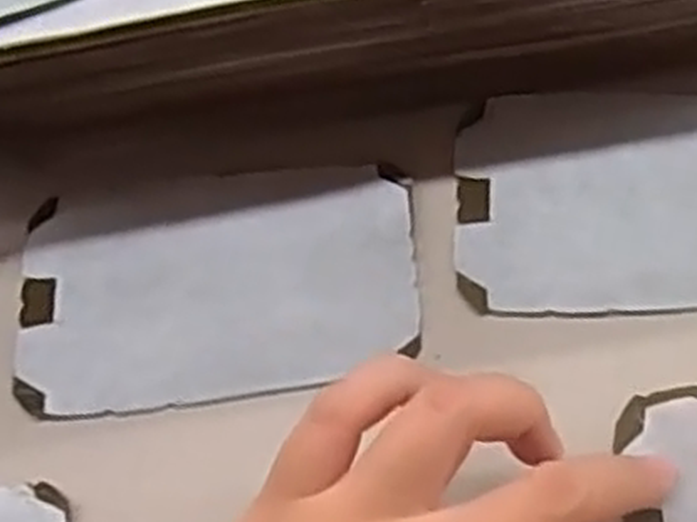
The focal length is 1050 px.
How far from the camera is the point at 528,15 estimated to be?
29.9cm

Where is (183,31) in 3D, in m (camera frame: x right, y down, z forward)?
(-0.044, -0.063, 0.292)

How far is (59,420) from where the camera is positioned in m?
0.327

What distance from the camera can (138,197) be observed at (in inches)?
13.86

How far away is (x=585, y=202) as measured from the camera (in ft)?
1.027

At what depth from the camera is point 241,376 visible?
1.061 ft

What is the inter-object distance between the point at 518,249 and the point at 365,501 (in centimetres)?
10.1

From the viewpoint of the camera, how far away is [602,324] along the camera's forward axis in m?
0.302

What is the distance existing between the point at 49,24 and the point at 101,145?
67 millimetres

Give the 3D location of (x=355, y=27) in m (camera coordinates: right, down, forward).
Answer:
(0.002, -0.067, 0.297)

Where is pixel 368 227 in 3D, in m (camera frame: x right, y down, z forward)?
(0.007, -0.010, 0.323)

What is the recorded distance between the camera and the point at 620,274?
0.302 m

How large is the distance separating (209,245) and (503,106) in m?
0.102

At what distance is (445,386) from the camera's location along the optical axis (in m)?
0.249

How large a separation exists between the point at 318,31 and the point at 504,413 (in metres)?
0.121

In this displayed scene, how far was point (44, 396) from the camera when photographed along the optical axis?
0.329 metres
